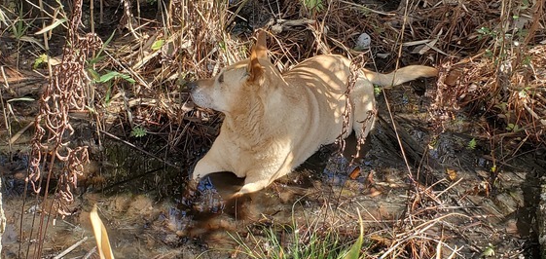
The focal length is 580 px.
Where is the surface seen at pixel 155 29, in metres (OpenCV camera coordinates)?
(-1.03, -0.87, 5.07)

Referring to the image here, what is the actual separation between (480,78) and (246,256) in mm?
2685

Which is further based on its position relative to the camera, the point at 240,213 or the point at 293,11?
the point at 293,11

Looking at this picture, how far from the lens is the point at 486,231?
3948mm

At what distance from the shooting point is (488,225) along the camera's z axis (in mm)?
3989

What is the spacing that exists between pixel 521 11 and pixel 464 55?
0.65m

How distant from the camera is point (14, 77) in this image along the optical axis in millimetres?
4779

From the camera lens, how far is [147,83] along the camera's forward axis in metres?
4.61

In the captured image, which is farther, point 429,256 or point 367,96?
point 367,96

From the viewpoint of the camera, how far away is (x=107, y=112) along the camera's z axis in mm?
4532

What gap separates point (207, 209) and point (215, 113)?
100cm

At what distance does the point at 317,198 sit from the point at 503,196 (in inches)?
54.2

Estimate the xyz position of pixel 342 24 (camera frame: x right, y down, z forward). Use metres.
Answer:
(0.67, -1.02, 5.65)

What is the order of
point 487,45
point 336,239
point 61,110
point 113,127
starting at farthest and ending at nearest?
1. point 487,45
2. point 113,127
3. point 336,239
4. point 61,110

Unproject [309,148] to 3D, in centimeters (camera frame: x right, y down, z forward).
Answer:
(28, 15, 450)

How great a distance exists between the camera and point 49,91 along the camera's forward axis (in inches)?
83.2

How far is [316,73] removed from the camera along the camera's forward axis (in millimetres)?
4627

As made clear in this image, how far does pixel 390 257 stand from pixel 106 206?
1888 millimetres

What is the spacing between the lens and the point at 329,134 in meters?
4.70

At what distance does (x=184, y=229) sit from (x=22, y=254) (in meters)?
0.99

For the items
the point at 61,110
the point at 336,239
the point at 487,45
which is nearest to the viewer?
the point at 61,110

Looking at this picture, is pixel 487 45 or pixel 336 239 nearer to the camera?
pixel 336 239

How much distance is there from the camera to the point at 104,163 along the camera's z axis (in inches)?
167
